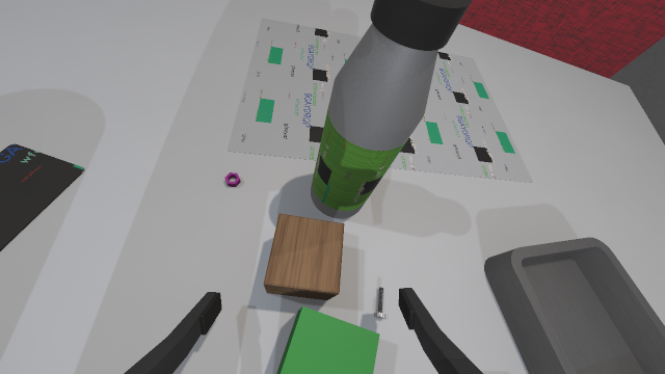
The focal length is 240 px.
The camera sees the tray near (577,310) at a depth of 18.4 cm.
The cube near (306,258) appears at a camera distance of 13.1 cm.
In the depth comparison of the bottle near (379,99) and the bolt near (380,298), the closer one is the bottle.
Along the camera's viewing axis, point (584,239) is 19.0 cm out.
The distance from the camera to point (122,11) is 26.2 cm.
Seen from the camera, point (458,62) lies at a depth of 33.9 cm.
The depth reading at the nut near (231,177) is 18.7 cm.
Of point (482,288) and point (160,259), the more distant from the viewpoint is point (482,288).
